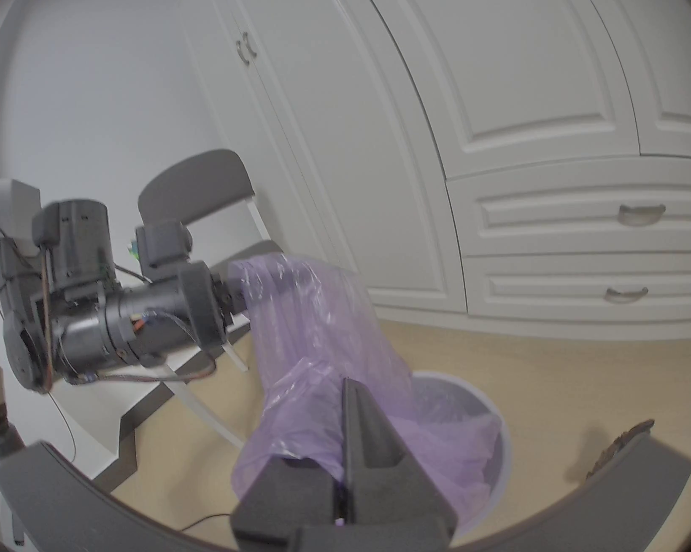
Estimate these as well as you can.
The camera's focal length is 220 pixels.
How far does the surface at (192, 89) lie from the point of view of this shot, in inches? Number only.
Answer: 28.8
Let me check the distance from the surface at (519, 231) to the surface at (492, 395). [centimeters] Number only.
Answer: 36.4
